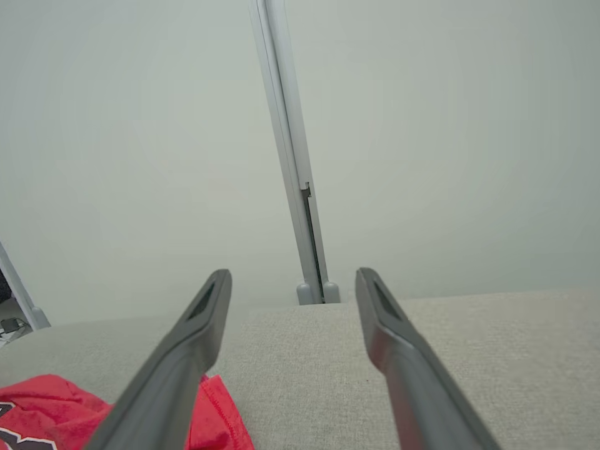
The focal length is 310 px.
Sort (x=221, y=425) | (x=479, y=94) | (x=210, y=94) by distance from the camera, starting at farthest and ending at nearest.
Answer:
(x=210, y=94), (x=479, y=94), (x=221, y=425)

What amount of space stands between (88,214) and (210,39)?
1.846 ft

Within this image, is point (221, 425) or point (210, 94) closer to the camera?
point (221, 425)

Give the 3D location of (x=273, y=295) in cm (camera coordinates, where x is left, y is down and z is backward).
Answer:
(7.3, 19.2, -81.8)

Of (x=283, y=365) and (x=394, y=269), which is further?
(x=394, y=269)

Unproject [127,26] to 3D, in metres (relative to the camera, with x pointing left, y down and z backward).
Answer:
(0.369, -0.424, -0.667)

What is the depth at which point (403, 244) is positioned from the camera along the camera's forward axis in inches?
28.06

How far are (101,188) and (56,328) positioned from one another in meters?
0.39

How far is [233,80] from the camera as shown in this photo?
0.67 m

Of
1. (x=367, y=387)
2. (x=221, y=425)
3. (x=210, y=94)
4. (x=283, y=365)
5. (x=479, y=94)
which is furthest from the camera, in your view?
(x=210, y=94)

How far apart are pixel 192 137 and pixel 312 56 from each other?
0.32 m

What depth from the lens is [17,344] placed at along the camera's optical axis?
1.673 ft

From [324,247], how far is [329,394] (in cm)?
48.5

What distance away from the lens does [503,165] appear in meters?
0.63

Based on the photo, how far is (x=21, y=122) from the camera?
0.77 metres

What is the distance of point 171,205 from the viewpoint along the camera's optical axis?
0.78m

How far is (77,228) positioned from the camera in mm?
852

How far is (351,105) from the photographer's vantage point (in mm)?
644

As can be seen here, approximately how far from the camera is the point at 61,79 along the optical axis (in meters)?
0.72

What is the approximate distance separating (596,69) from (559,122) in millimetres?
100

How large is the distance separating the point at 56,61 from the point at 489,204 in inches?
40.35

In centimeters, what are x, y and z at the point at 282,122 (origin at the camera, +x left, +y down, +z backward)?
(4.0, -22.0, -68.1)

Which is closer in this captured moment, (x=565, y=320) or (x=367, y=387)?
(x=367, y=387)
